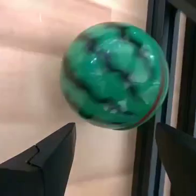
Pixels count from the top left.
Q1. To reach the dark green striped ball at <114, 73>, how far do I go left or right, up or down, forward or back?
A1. 0.5 cm left / 3.8 cm up / 1.3 cm back

